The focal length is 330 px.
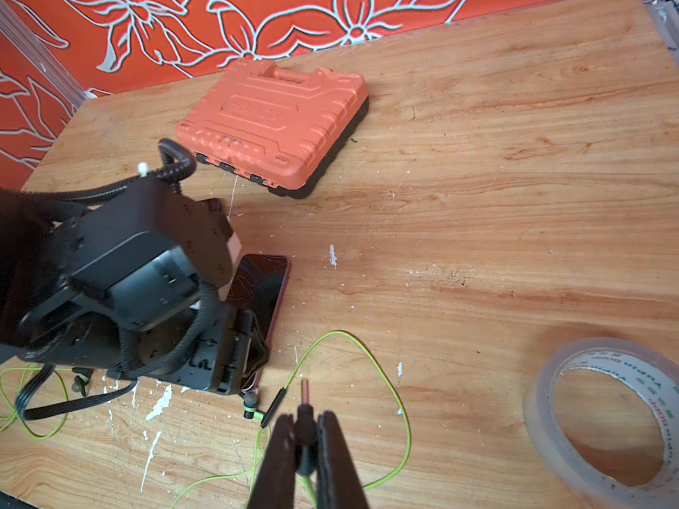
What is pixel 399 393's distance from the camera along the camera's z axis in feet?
1.030

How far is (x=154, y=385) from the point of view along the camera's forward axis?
0.370 m

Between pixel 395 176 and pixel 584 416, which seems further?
pixel 395 176

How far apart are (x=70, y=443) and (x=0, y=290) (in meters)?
0.326

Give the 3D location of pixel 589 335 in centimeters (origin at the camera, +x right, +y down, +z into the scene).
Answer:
(20.9, 6.3, 30.6)

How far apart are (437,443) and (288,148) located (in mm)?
337

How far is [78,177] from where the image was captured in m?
0.617

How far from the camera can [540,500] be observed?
263mm

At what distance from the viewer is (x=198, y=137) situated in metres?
0.480

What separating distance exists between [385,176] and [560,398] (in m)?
0.274

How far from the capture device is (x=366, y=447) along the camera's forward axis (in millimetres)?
299

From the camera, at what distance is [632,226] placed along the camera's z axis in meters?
0.341

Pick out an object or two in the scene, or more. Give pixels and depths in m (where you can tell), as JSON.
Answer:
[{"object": "gripped phone", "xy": [261, 282], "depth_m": 0.397}, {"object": "clear tape roll", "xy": [624, 425]}]

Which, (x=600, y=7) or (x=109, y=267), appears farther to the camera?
(x=600, y=7)

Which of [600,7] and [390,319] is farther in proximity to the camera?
[600,7]

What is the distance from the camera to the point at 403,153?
1.470 feet

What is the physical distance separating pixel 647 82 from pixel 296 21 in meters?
0.527

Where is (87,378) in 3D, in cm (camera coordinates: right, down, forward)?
(-31.2, 14.3, 38.7)
